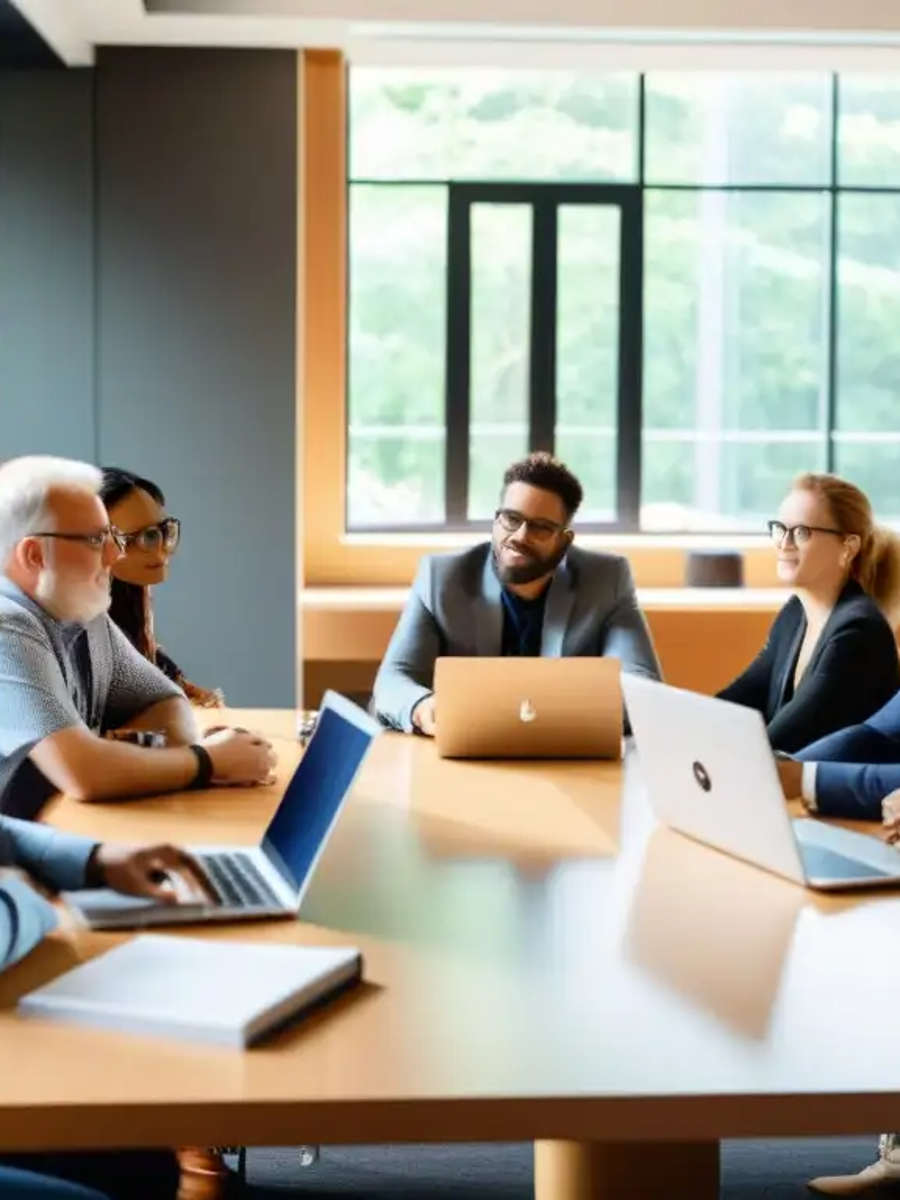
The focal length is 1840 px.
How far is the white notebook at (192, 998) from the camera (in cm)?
182.3
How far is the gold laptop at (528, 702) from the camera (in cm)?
352.5
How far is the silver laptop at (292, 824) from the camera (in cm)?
227.9
